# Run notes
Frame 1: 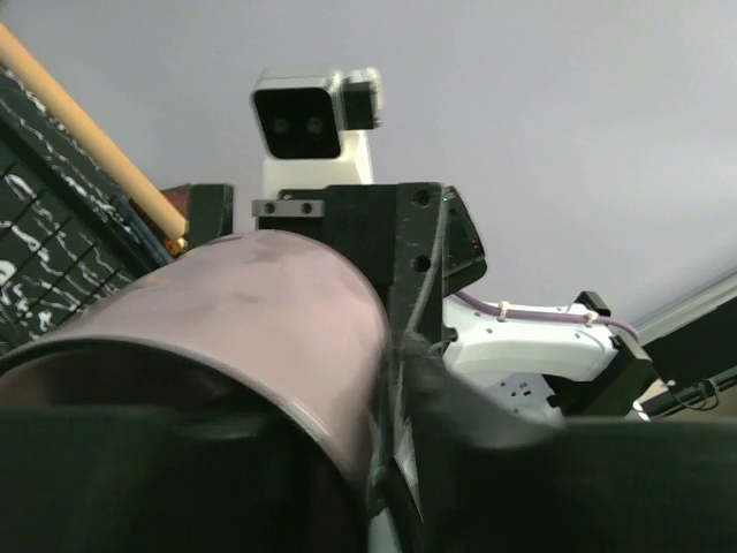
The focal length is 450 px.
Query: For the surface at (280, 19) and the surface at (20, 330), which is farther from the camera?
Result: surface at (280, 19)
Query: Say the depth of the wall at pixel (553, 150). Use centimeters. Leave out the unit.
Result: 68.7
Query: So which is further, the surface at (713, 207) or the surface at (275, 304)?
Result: surface at (713, 207)
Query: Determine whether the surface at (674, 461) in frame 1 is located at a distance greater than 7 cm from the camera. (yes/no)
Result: no
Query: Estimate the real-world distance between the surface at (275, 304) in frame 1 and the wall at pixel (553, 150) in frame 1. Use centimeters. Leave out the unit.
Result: 69.4
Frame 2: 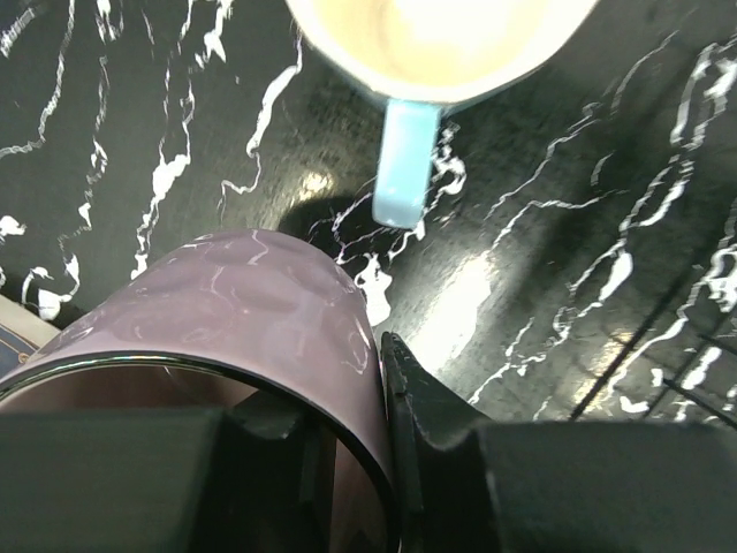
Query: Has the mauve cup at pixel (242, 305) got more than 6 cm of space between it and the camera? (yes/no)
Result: yes
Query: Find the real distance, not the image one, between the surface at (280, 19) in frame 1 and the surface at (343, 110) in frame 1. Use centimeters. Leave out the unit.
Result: 50.7
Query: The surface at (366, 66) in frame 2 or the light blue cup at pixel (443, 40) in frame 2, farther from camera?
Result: light blue cup at pixel (443, 40) in frame 2
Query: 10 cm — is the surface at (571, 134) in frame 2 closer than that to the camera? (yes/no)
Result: no
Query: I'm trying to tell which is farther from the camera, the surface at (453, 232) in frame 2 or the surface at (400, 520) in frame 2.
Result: surface at (453, 232) in frame 2
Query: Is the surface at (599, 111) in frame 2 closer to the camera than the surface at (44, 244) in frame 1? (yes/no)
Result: yes
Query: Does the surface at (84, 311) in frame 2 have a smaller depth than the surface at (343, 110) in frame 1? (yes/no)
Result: no
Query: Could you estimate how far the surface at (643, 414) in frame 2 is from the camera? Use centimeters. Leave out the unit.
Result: 25.0
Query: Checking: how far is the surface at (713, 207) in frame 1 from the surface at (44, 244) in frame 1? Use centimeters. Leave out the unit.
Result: 93.0
